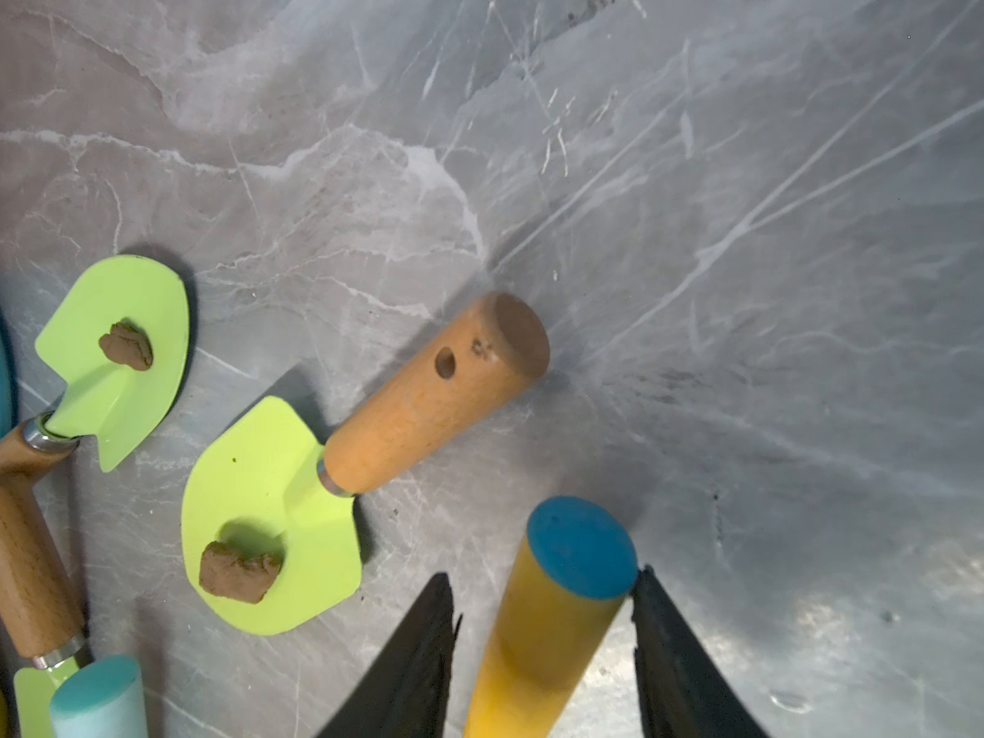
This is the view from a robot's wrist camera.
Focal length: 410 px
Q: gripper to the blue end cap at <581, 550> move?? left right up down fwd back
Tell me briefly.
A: Head 7 millimeters right, 16 millimeters up and 2 millimeters back.
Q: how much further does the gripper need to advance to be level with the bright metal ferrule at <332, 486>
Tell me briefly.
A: Still 36 millimeters.
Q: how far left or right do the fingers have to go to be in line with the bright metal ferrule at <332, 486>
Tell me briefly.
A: Close to 67 millimeters left.
